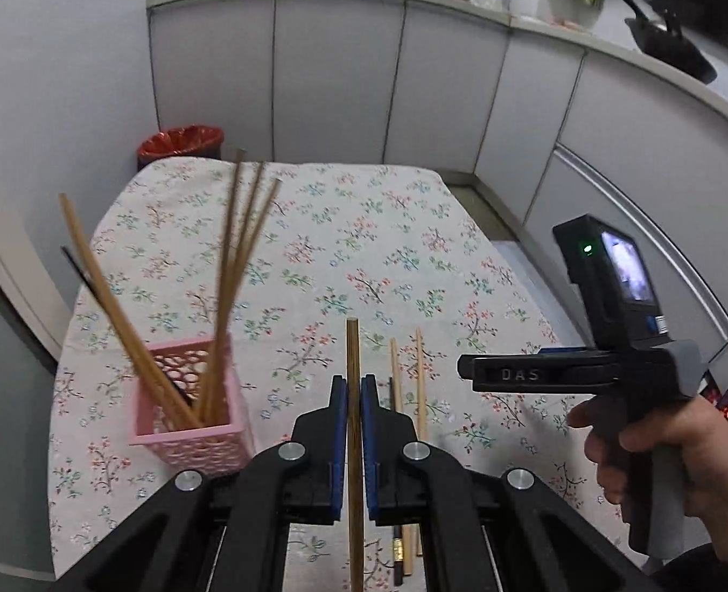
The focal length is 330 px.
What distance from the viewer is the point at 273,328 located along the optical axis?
0.348 m

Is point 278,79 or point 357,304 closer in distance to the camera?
point 357,304

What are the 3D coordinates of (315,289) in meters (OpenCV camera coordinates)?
(-0.058, -0.008, 0.394)

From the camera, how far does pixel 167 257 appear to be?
39.7 cm

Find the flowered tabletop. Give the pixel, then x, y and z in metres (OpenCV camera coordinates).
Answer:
(338, 250), at (-0.034, -0.061, 0.446)

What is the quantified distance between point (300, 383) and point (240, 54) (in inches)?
39.06

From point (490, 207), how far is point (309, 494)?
4.440 feet

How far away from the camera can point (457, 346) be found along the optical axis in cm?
35.8

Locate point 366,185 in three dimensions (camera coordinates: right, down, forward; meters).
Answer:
(0.006, -0.198, 0.574)

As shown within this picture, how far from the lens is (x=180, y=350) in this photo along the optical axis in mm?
209

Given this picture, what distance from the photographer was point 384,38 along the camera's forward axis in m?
0.822

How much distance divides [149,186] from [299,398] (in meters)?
0.458

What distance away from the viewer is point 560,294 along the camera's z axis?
0.905 metres

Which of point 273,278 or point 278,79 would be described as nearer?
point 273,278

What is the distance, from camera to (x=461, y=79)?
964mm

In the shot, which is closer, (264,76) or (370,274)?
(370,274)

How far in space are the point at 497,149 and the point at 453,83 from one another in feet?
0.970

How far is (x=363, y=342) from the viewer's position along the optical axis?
35.0 centimetres
